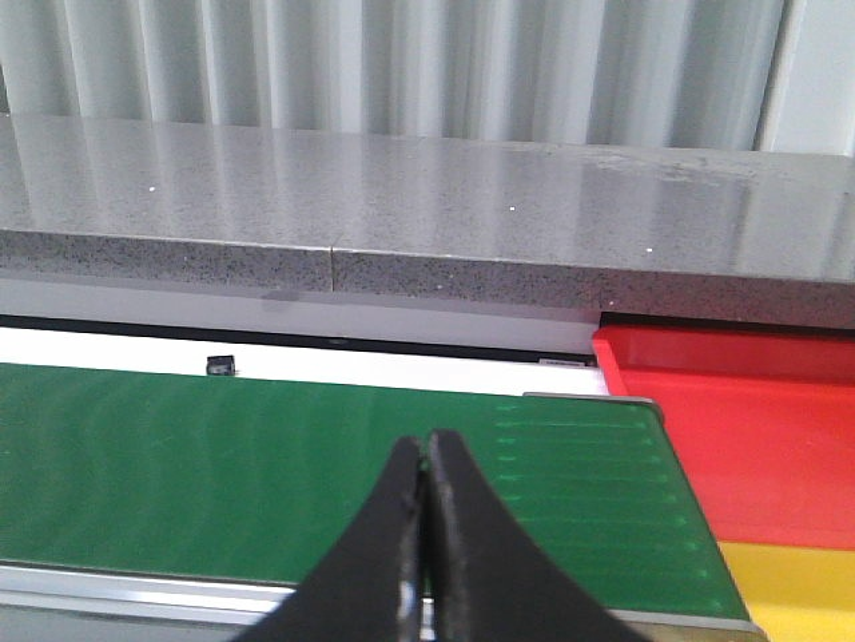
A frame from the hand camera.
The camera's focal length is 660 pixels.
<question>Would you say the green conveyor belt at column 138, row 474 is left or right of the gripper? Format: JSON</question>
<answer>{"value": "left"}</answer>
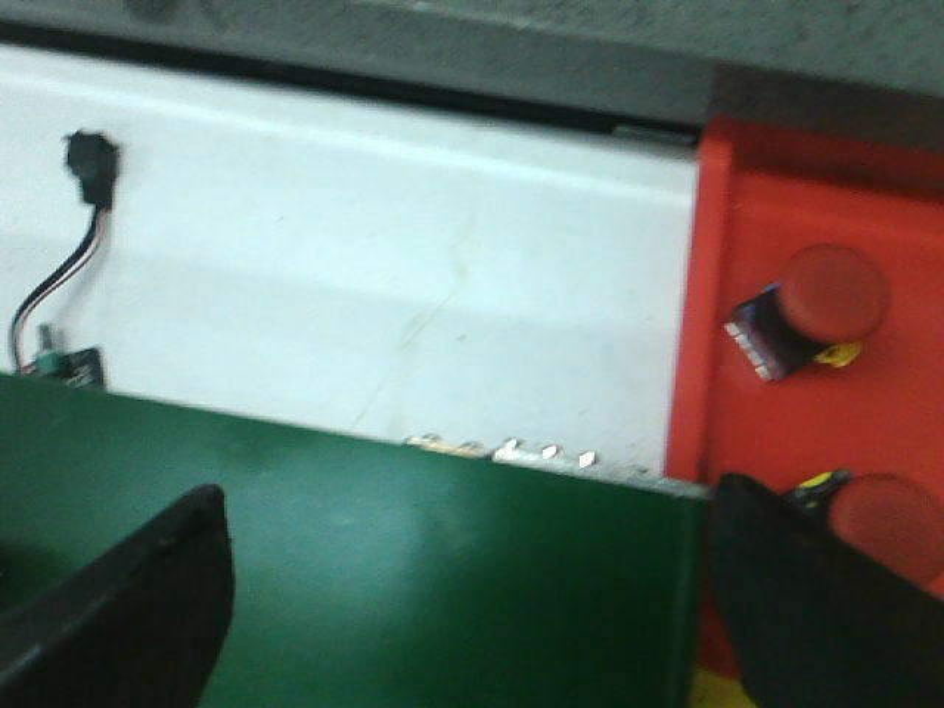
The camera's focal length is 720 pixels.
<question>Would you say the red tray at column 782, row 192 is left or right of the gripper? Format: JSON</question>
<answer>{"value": "right"}</answer>
